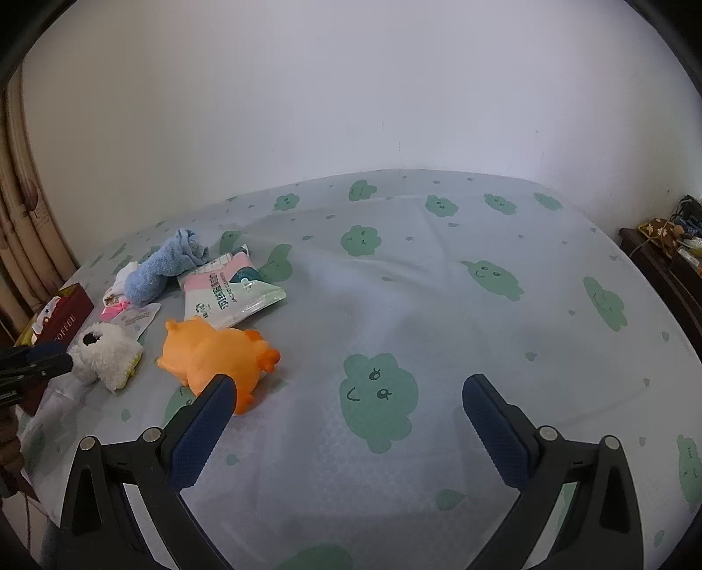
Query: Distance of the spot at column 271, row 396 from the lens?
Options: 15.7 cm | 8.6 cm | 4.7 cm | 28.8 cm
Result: 15.7 cm
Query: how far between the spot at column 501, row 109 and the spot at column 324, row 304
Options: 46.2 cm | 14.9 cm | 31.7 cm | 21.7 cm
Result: 46.2 cm
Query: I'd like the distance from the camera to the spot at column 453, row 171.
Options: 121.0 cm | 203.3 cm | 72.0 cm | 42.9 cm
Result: 42.9 cm
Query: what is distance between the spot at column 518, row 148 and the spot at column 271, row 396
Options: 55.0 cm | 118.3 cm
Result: 55.0 cm
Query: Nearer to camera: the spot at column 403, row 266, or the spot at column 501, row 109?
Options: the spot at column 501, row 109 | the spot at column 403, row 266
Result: the spot at column 403, row 266
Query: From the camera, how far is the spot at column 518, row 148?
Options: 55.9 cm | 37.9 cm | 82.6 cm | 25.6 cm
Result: 37.9 cm
